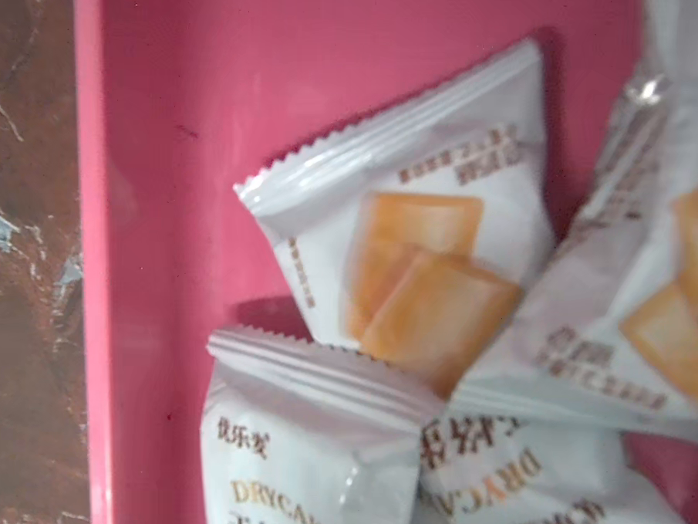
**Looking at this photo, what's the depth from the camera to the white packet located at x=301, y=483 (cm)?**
8.2 cm, roughly.

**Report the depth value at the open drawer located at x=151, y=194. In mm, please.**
The depth is 103 mm.

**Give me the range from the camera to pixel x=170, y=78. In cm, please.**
Its depth is about 10.7 cm.

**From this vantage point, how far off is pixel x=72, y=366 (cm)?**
The depth is 14.9 cm.

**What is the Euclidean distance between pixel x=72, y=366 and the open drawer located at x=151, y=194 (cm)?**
That's roughly 7.5 cm.

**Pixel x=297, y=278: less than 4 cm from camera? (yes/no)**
no

